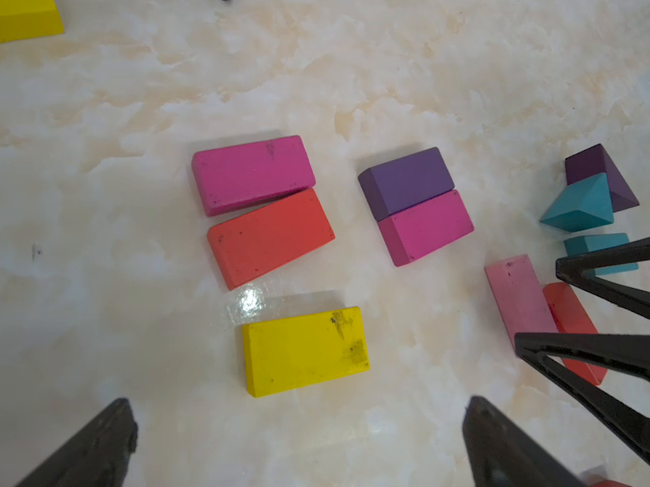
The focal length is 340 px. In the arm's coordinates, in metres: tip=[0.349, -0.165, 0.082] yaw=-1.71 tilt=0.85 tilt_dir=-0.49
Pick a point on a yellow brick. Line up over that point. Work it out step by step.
Yellow brick: at (304, 350)
Going straight down, the gripper lands at: (252, 392)
Offset right in the picture: about 0.024 m
Offset up in the picture: about 0.015 m
Picture right, in the arm's axes = (cos(yaw), sin(yaw)) = (cos(-1.71), sin(-1.71)) = (-0.139, -0.990)
Picture up, in the arm's axes = (-sin(yaw), cos(yaw)) = (0.990, -0.139)
Move = offset right * picture right + offset up * picture up = 0.024 * (-0.139, -0.990) + 0.015 * (0.990, -0.139) = (0.012, -0.026) m
Goal = tip + move = (0.349, -0.165) + (0.012, -0.026) = (0.361, -0.191) m
Length of the move = sqrt(0.012^2 + (-0.026)^2) = 0.029 m
Lined up already (within 0.02 m)? 0.029 >= 0.02, so no
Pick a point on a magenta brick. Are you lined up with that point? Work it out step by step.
Magenta brick: at (252, 174)
Going straight down, the gripper lands at: (252, 392)
Offset right in the picture: about -0.004 m
Offset up in the picture: about 0.096 m
Picture right, in the arm's axes = (cos(yaw), sin(yaw)) = (cos(-1.71), sin(-1.71)) = (-0.139, -0.990)
Picture up, in the arm's axes = (-sin(yaw), cos(yaw)) = (0.990, -0.139)
Move = offset right * picture right + offset up * picture up = -0.004 * (-0.139, -0.990) + 0.096 * (0.990, -0.139) = (0.096, -0.009) m
Goal = tip + move = (0.349, -0.165) + (0.096, -0.009) = (0.445, -0.174) m
Length of the move = sqrt(0.096^2 + (-0.009)^2) = 0.096 m
Lined up (within 0.02 m)? 0.096 >= 0.02, so no
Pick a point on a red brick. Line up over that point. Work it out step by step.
Red brick: at (269, 235)
Going straight down, the gripper lands at: (252, 392)
Offset right in the picture: about 0.006 m
Offset up in the picture: about 0.066 m
Picture right, in the arm's axes = (cos(yaw), sin(yaw)) = (cos(-1.71), sin(-1.71)) = (-0.139, -0.990)
Picture up, in the arm's axes = (-sin(yaw), cos(yaw)) = (0.990, -0.139)
Move = offset right * picture right + offset up * picture up = 0.006 * (-0.139, -0.990) + 0.066 * (0.990, -0.139) = (0.065, -0.015) m
Goal = tip + move = (0.349, -0.165) + (0.065, -0.015) = (0.414, -0.180) m
Length of the move = sqrt(0.065^2 + (-0.015)^2) = 0.067 m
Lined up already (within 0.02 m)? 0.067 >= 0.02, so no
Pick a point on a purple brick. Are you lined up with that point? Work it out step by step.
Purple brick: at (403, 182)
Going straight down, the gripper lands at: (252, 392)
Offset right in the picture: about 0.089 m
Offset up in the picture: about 0.107 m
Picture right, in the arm's axes = (cos(yaw), sin(yaw)) = (cos(-1.71), sin(-1.71)) = (-0.139, -0.990)
Picture up, in the arm's axes = (-sin(yaw), cos(yaw)) = (0.990, -0.139)
Move = offset right * picture right + offset up * picture up = 0.089 * (-0.139, -0.990) + 0.107 * (0.990, -0.139) = (0.094, -0.103) m
Goal = tip + move = (0.349, -0.165) + (0.094, -0.103) = (0.443, -0.268) m
Length of the move = sqrt(0.094^2 + (-0.103)^2) = 0.139 m
Lined up (within 0.02 m)? 0.139 >= 0.02, so no
